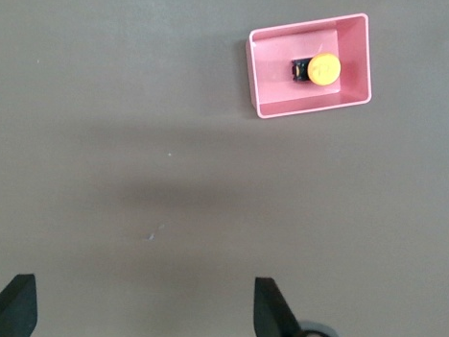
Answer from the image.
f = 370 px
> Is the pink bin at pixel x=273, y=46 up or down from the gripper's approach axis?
For pointing at the pink bin at pixel x=273, y=46, the required vertical shift in the gripper's frame is up.
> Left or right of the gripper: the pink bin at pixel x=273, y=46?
Right, judging by the image.
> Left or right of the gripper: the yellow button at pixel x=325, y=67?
Right, judging by the image.
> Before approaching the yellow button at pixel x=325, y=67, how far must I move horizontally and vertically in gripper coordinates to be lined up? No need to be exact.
Move 20 cm to the right and 13 cm up.
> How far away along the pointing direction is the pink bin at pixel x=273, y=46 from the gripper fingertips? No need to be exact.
38 cm or so.
